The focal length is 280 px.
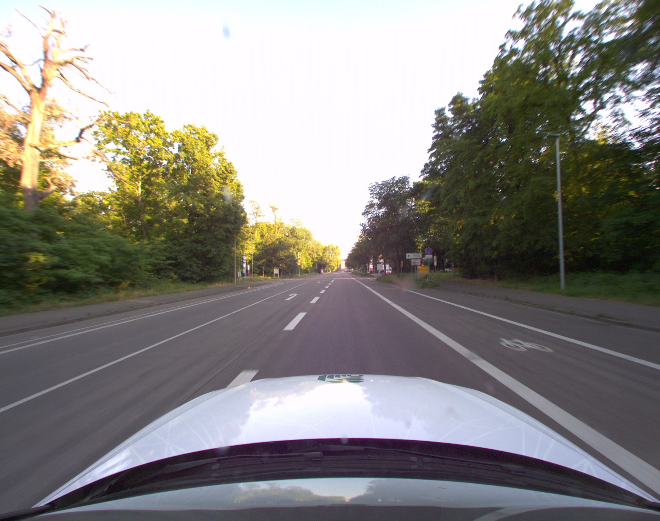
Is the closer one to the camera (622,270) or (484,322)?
(484,322)

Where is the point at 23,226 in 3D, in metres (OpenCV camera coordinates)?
(-15.20, -1.65, 14.29)

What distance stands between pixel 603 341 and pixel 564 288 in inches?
440

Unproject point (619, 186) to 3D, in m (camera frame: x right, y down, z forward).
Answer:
(17.73, -4.46, 16.74)

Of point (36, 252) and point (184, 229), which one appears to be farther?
point (184, 229)

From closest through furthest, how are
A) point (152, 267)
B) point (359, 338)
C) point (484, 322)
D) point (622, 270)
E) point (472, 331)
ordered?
1. point (359, 338)
2. point (472, 331)
3. point (484, 322)
4. point (622, 270)
5. point (152, 267)

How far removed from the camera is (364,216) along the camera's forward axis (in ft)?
107

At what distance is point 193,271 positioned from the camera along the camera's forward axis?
30550 millimetres

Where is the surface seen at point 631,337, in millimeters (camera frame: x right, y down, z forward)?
(7081, 1783, 6314)

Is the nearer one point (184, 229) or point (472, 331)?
point (472, 331)

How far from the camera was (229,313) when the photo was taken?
36.9ft

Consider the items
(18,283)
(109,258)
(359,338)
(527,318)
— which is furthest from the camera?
(109,258)

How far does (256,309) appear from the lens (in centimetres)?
1206

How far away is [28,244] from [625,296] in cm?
2697

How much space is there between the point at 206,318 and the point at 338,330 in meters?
5.69

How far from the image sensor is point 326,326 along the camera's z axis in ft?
24.8

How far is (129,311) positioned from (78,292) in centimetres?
546

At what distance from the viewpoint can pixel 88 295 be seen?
1719cm

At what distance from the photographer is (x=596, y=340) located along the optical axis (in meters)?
5.97

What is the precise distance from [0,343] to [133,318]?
3.80 metres

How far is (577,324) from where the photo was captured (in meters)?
7.85

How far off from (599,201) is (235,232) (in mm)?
31303

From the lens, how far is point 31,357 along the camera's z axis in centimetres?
611
